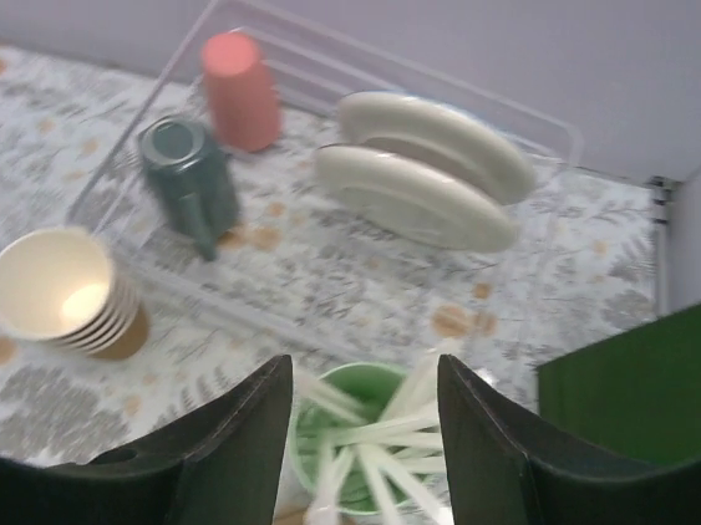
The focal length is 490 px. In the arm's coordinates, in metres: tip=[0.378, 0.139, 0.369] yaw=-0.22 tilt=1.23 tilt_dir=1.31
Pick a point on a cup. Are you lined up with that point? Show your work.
Cup: at (56, 289)
Going straight down, the gripper lands at: (331, 437)
Offset right in the picture ≈ -0.209 m
Offset up in the picture ≈ 0.099 m
Picture right, in the arm's axes = (cos(yaw), sin(yaw)) = (cos(-0.22), sin(-0.22)) = (0.976, -0.218)
Picture up, in the arm's axes = (-sin(yaw), cos(yaw)) = (0.218, 0.976)
Move = offset right · picture right + offset up · picture up = -0.209 · (0.976, -0.218) + 0.099 · (0.218, 0.976) = (-0.182, 0.142) m
Goal = tip + move = (0.378, 0.139) + (-0.182, 0.142) = (0.196, 0.281) m
Length of the move = √((-0.182)² + 0.142²) = 0.231 m
Lined up (within 0.02 m)? 0.231 ≥ 0.02, so no
